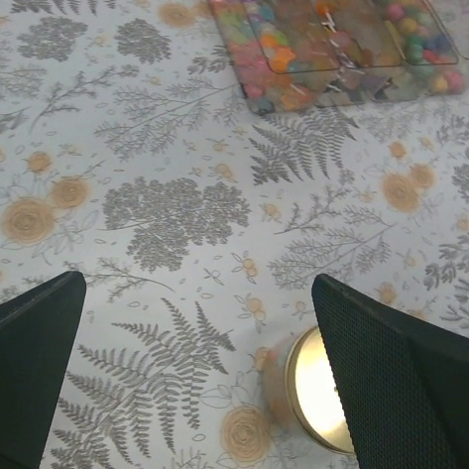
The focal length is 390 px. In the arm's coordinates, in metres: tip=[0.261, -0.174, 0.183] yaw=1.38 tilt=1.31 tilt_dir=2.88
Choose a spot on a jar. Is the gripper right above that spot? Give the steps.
Jar: at (322, 395)
Spot straight below the gripper: (145, 345)
Error right in the image: about 0.105 m
Error up in the image: about -0.037 m
Image right, in the arm's axes = (cos(yaw), sin(yaw)) = (cos(1.38), sin(1.38)) = (0.190, 0.982)
Image up, in the arm's axes = (-sin(yaw), cos(yaw)) = (-0.982, 0.190)
Move = error right * image right + error up * image up = 0.105 * (0.190, 0.982) + (-0.037) * (-0.982, 0.190) = (0.056, 0.096) m
Target = tip + move = (0.261, -0.174) + (0.056, 0.096) = (0.317, -0.078) m
Distance to move = sqrt(0.056^2 + 0.096^2) = 0.111 m
Lined up (within 0.02 m)? 0.111 >= 0.02, so no
